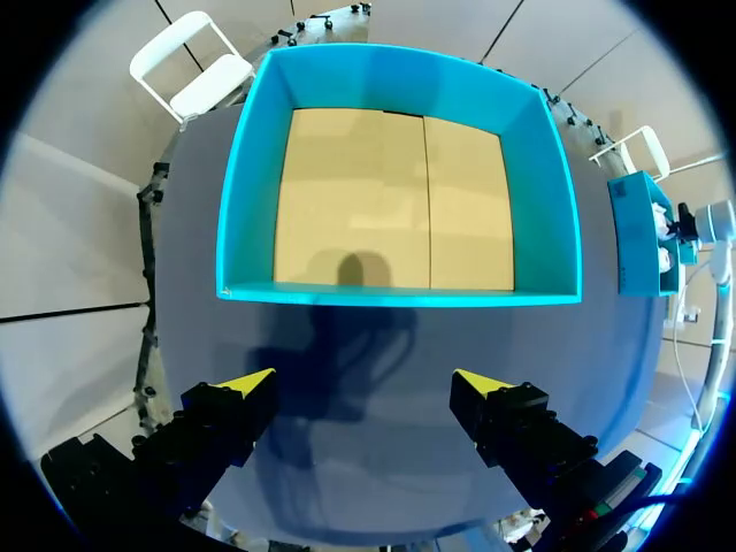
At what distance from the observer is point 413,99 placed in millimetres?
287

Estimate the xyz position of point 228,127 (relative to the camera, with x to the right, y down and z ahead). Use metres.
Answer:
(-0.241, -0.270, 0.311)

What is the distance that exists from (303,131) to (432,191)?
0.217 metres

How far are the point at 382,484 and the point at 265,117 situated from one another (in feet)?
1.917

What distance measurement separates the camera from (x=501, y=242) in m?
0.332

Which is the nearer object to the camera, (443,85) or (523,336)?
(443,85)

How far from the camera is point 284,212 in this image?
31.3 cm

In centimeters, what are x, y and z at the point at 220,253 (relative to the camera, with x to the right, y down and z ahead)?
(-12.0, -2.3, 17.4)

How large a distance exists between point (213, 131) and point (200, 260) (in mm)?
236

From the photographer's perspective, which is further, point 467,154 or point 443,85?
point 467,154

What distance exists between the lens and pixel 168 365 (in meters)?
0.305

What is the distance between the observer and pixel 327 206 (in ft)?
1.041

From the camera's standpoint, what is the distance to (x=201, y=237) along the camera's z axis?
310 millimetres

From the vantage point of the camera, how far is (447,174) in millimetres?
327

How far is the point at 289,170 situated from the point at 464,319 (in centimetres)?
33.2

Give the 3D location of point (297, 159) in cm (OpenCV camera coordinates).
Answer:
(-10.0, -17.8, 31.3)

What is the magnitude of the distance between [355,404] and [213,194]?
388 millimetres

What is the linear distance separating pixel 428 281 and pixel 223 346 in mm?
315

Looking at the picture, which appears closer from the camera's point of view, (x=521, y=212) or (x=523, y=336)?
(x=521, y=212)

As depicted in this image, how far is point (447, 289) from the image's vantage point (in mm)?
321

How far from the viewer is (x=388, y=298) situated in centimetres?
18.4
